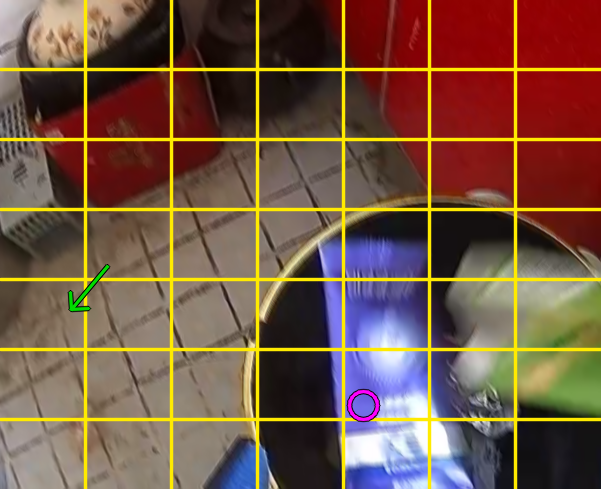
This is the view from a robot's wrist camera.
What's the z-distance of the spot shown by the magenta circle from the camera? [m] ~0.209 m
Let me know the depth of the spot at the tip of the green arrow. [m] ~0.883 m
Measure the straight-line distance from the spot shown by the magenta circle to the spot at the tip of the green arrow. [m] ~0.803 m
